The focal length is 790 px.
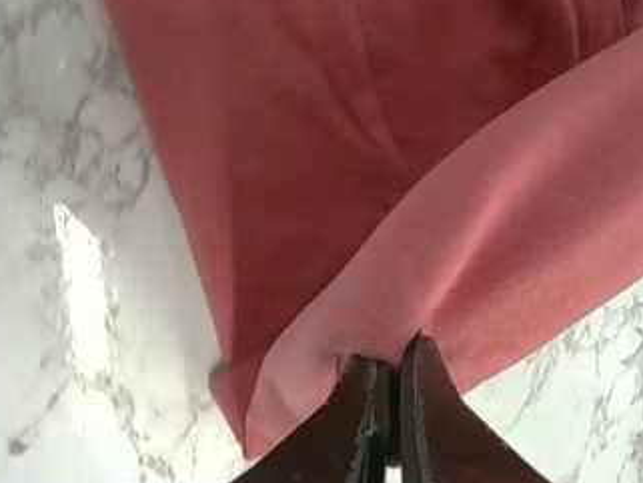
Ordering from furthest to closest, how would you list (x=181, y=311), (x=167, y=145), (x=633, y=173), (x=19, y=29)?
(x=181, y=311) → (x=167, y=145) → (x=19, y=29) → (x=633, y=173)

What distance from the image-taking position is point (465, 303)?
150mm

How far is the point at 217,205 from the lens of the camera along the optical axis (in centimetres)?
24.5

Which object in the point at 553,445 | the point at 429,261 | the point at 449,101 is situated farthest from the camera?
the point at 553,445

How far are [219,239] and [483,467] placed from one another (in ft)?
0.582

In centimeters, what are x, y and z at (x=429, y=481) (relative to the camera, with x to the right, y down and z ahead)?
(1.1, 2.3, 7.6)

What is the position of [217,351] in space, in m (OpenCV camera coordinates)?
(-0.034, 0.037, 0.267)

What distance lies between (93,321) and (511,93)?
0.171 m

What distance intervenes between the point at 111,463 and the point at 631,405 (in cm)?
30.2

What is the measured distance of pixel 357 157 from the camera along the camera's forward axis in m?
0.265

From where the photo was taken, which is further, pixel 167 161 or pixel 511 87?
pixel 511 87

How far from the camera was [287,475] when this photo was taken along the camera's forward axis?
0.262ft

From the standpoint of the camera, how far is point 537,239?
0.158m

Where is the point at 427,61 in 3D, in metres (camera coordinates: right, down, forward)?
(0.038, -0.064, 0.278)

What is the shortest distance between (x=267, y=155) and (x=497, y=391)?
0.176 metres

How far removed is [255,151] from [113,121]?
0.141 feet

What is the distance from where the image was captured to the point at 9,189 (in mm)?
216

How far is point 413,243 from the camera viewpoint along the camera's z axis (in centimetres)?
14.9

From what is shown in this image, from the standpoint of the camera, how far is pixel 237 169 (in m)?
0.244

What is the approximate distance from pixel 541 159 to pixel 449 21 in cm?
13.0

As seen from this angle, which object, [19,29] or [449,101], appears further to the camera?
[449,101]

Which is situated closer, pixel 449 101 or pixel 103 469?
pixel 103 469

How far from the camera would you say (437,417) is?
0.095 meters
